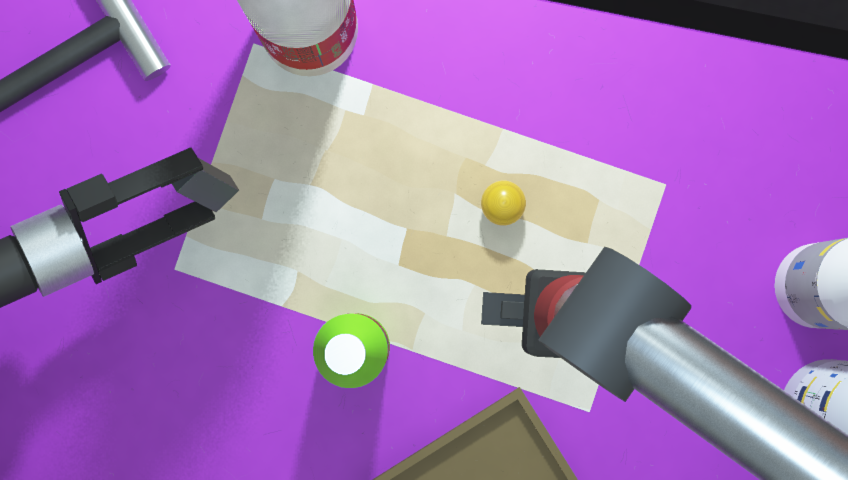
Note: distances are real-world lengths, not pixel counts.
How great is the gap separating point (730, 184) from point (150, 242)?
516 millimetres

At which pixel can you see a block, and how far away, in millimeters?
[207,187], 1316 millimeters

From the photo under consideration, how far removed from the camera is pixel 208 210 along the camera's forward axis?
1347 millimetres

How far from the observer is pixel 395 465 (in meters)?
1.397

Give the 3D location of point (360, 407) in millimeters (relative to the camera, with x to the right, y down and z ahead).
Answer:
(-57, 149, 1406)

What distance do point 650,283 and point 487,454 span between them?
0.547 meters

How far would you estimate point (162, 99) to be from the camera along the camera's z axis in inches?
55.78

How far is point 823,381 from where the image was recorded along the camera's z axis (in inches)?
51.26

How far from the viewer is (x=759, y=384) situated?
85.9 centimetres

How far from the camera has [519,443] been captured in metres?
1.402

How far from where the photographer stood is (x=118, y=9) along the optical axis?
1.394 meters

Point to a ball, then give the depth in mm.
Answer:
[503,203], 1374 mm

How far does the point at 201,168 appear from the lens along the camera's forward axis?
4.240 ft

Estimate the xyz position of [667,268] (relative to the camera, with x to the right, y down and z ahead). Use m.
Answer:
(0.218, 0.026, 1.413)

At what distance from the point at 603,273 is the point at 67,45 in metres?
0.677

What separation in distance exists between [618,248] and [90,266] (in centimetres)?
46.5

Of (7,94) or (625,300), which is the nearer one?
(625,300)

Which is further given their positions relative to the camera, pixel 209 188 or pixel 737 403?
pixel 209 188
